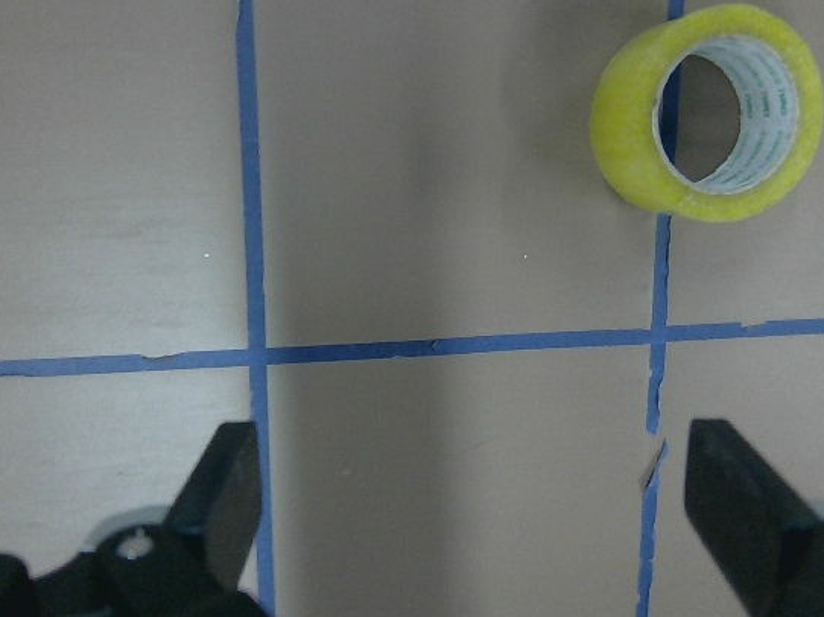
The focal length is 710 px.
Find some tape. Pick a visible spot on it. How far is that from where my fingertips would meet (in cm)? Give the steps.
Where the fingertips would meet: at (471, 438), depth: about 15.9 cm
Tape: at (770, 69), depth: about 36.2 cm
Ahead = object depth - fingertip depth = 36.2 - 15.9 = 20.3 cm
Right of the fingertips: about 16.7 cm
Down from the fingertips: about -13.9 cm
Total distance = sqrt(ahead^2 + right^2 + down^2) = sqrt(20.3^2 + 16.7^2 + (-13.9)^2) = 29.7 cm
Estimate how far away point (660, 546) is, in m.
0.442
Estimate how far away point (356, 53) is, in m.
0.373
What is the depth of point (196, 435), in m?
0.395
